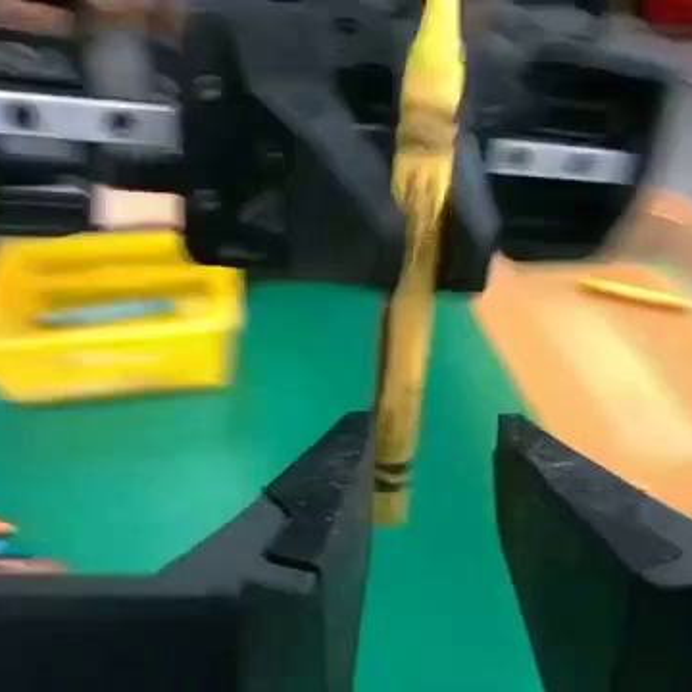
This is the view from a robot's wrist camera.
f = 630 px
the orange tray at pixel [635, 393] approach-axis distance ahead of gripper: 27.4 centimetres.
the orange tray left/right of gripper: Right.
